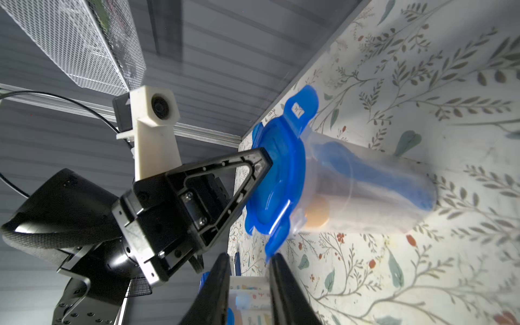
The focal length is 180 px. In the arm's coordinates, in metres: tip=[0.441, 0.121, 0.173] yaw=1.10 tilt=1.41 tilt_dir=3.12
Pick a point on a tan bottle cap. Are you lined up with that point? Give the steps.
Tan bottle cap: at (317, 212)
Going straight down, the gripper lands at: (453, 278)
Error right in the image ≈ 0.005 m, ignoring height (the point only appears left of the landing spot because of the viewpoint)
Error up in the image ≈ 0.030 m
Image right, in the arm's axes = (cos(yaw), sin(yaw)) = (cos(1.10), sin(1.10)) = (0.454, 0.891)
Image up, in the arm's axes = (-sin(yaw), cos(yaw)) = (-0.891, 0.454)
Move = error right × image right + error up × image up = 0.005 × (0.454, 0.891) + 0.030 × (-0.891, 0.454) = (-0.024, 0.018) m
Target = tip + move = (0.441, 0.121) + (-0.024, 0.018) = (0.417, 0.139) m
Length of the move = √((-0.024)² + 0.018²) = 0.030 m
Lined up (within 0.02 m)? 0.030 ≥ 0.02, so no
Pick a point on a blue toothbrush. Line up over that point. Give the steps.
Blue toothbrush: at (380, 179)
Going straight down, the gripper lands at: (453, 278)
Error right in the image ≈ 0.021 m, ignoring height (the point only appears left of the landing spot because of the viewpoint)
Error up in the image ≈ 0.056 m
Image right, in the arm's axes = (cos(yaw), sin(yaw)) = (cos(1.10), sin(1.10)) = (0.454, 0.891)
Image up, in the arm's axes = (-sin(yaw), cos(yaw)) = (-0.891, 0.454)
Move = error right × image right + error up × image up = 0.021 × (0.454, 0.891) + 0.056 × (-0.891, 0.454) = (-0.040, 0.044) m
Target = tip + move = (0.441, 0.121) + (-0.040, 0.044) = (0.401, 0.165) m
Length of the move = √((-0.040)² + 0.044²) = 0.059 m
Lined up to begin with (within 0.02 m)? 0.059 ≥ 0.02, so no
